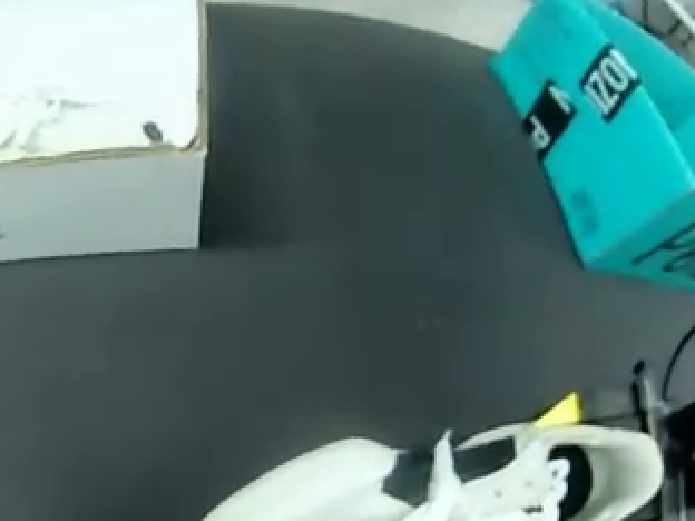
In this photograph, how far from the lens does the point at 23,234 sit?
0.795 ft

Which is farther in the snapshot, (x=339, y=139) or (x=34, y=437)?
(x=339, y=139)

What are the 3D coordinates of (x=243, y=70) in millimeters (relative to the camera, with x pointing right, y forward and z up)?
(-86, 408, 181)

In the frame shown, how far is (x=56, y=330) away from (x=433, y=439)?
0.857ft

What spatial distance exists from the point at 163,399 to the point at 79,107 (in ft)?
0.641

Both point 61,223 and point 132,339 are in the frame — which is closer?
point 61,223

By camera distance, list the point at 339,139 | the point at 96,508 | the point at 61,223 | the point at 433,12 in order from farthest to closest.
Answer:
the point at 433,12
the point at 339,139
the point at 61,223
the point at 96,508

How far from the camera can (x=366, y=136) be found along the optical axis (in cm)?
41.0

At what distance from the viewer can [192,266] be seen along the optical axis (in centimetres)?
30.2

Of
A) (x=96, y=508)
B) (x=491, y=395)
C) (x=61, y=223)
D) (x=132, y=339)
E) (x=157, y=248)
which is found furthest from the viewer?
(x=491, y=395)

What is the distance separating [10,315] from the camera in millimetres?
247

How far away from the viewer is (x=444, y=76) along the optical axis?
1.640 feet

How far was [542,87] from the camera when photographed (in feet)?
1.531

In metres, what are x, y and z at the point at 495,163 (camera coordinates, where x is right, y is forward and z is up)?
(0.150, 0.454, 0.102)

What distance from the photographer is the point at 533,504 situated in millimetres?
208

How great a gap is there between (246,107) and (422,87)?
194 mm

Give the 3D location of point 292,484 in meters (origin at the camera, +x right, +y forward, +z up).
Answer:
(-0.025, 0.218, -0.113)

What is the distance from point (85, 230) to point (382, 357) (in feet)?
0.694

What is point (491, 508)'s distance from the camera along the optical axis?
0.202 meters

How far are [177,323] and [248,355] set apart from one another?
1.96 inches

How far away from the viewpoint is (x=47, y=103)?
243mm

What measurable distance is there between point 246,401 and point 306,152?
0.207m

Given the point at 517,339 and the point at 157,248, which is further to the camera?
the point at 517,339
